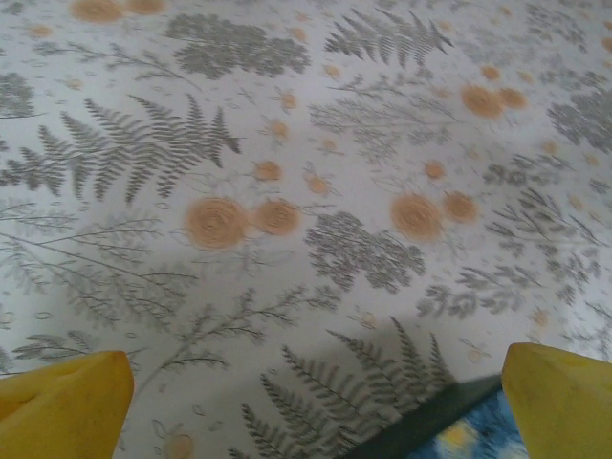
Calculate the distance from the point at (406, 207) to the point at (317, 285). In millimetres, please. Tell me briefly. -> 99 millimetres or so.
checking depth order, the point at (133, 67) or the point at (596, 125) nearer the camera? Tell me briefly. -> Closer: the point at (133, 67)
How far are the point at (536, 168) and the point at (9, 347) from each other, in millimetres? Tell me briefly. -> About 409 millimetres apart.
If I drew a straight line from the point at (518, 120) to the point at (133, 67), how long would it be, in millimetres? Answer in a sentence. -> That's roughly 360 millimetres.
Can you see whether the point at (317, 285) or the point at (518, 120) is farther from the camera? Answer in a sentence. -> The point at (518, 120) is the more distant one.
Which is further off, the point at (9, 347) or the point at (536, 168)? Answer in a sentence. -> The farther one is the point at (536, 168).
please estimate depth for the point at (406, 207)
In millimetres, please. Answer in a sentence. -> I'd say 286 millimetres.
